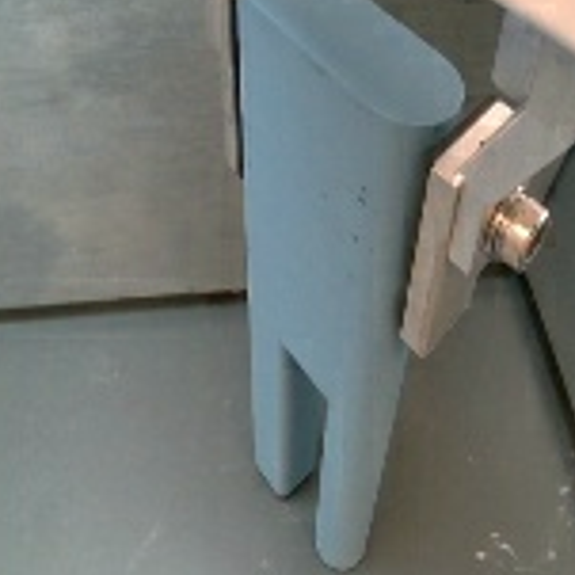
measured depth of point (268, 462):
0.223 m
point (268, 462) distance from point (310, 1):
0.136 m
depth of point (493, 359):
0.270 m
measured depth of point (310, 1):
0.126 m
direct distance point (59, 359)–point (131, 257):
0.049 m
estimated 3D distance, point (496, 321) to point (493, 359):
0.018 m
point (496, 321) depth:
0.281 m
